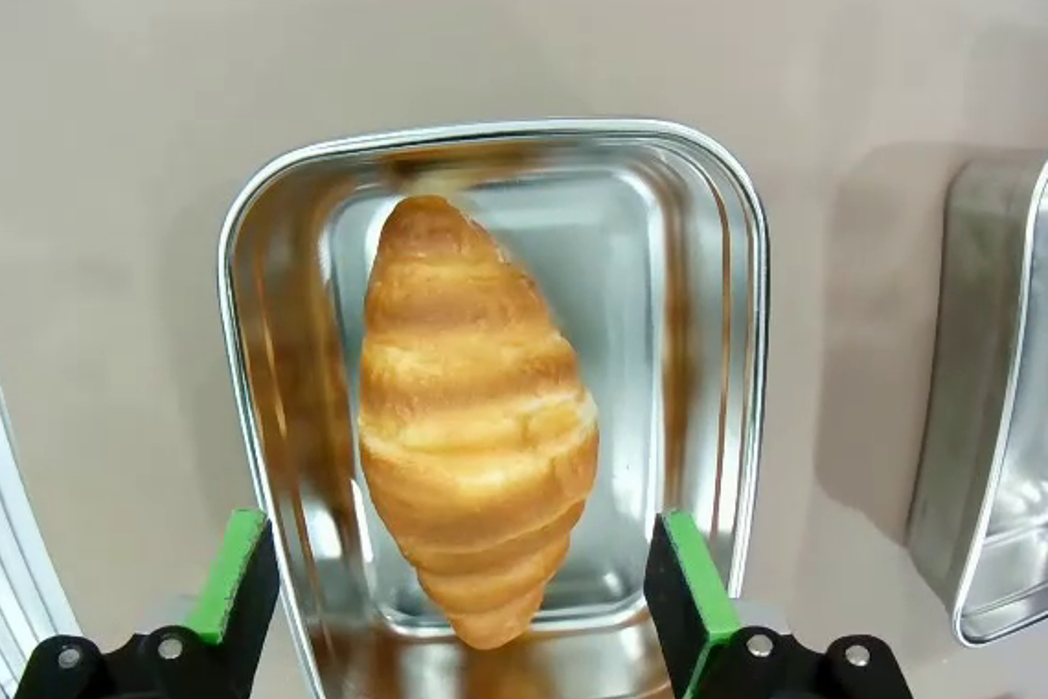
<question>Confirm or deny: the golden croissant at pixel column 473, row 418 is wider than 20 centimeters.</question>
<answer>nope</answer>
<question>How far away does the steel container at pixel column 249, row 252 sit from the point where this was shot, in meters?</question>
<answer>0.155 meters</answer>
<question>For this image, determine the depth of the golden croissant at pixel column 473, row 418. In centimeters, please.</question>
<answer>16.7 centimeters</answer>
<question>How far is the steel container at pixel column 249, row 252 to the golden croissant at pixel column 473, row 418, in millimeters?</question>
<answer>69 millimeters</answer>
